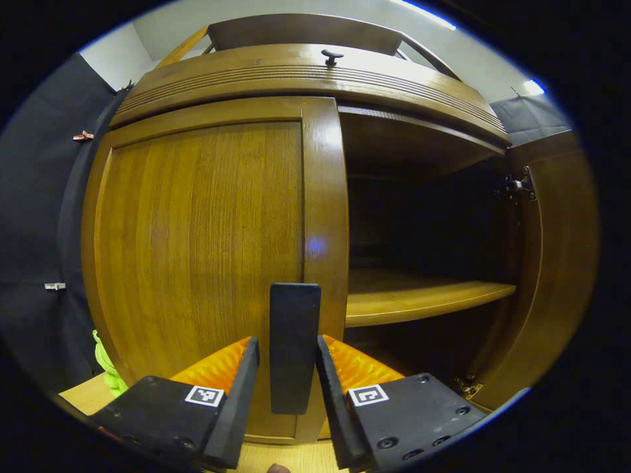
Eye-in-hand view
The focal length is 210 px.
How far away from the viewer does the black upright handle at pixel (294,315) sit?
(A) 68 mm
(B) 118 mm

B

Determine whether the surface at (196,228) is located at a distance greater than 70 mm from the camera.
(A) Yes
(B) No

A

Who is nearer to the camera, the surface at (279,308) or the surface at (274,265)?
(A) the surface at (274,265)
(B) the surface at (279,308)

B

